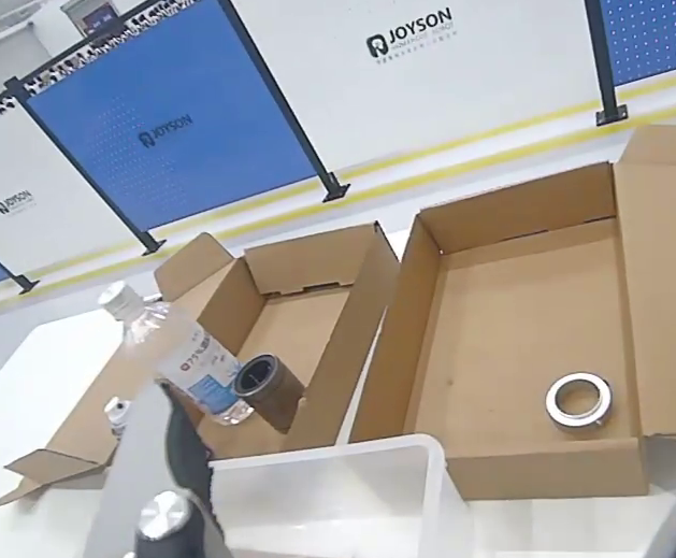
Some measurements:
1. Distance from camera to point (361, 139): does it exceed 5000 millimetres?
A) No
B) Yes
A
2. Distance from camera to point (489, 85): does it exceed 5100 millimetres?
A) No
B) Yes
A
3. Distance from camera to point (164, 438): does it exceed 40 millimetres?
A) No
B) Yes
B
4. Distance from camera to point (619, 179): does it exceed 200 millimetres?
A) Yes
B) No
A
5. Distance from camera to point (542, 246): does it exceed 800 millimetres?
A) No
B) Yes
A
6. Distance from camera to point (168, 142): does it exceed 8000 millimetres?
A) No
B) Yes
A
